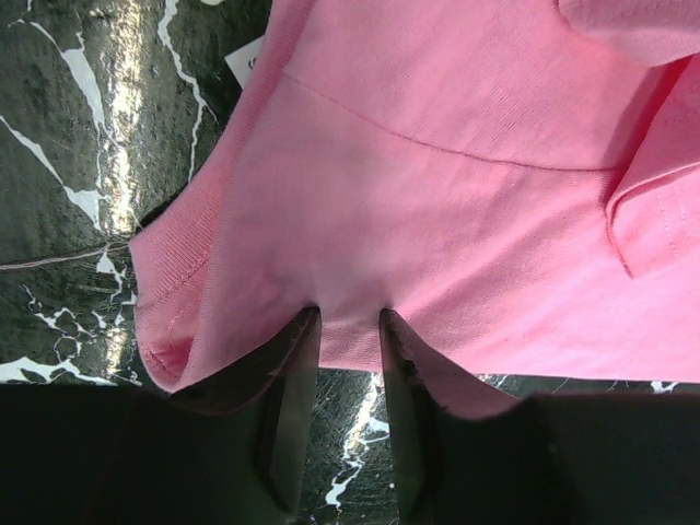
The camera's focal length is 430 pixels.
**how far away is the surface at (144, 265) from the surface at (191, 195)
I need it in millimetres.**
27

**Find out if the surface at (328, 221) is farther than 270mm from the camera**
no

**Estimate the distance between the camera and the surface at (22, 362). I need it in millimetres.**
138

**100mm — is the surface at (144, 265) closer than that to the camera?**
no

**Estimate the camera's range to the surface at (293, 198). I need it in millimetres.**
126

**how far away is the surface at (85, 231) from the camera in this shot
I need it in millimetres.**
119

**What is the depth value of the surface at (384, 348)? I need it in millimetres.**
127

